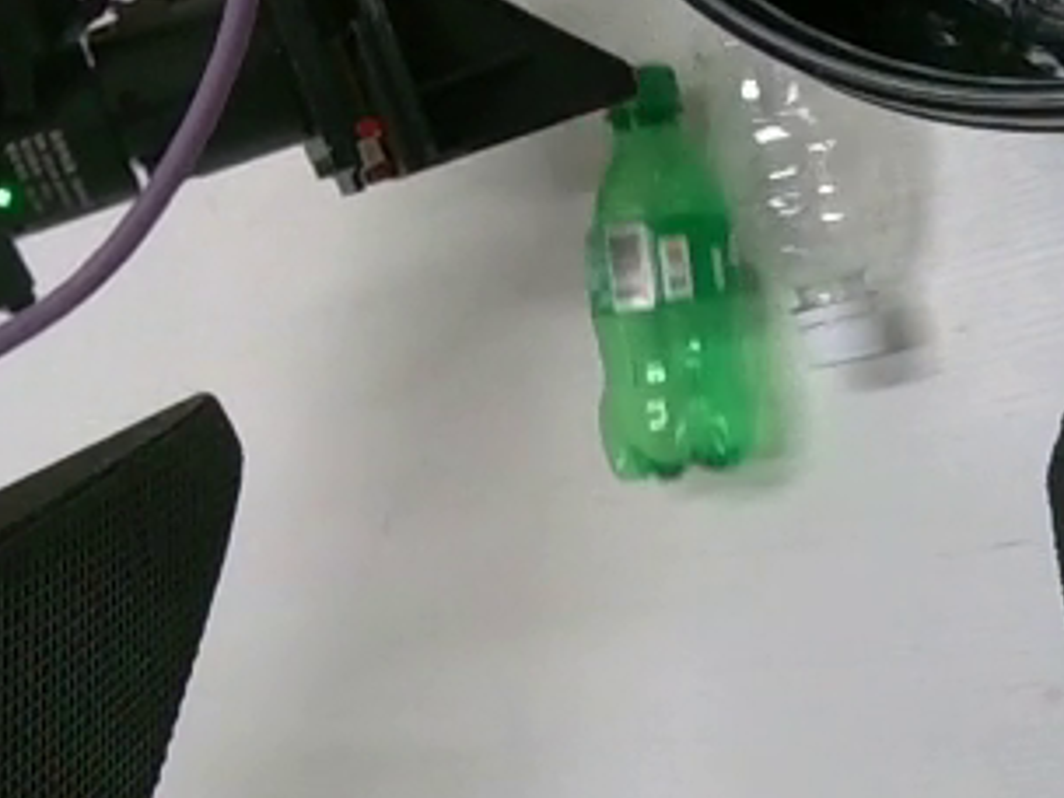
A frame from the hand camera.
How wide does the hand have to open to take the green bottle? Answer: approx. 58 mm
Distance of the green bottle from the lens? Answer: approx. 523 mm
How long is it, the green bottle? Answer: approx. 158 mm
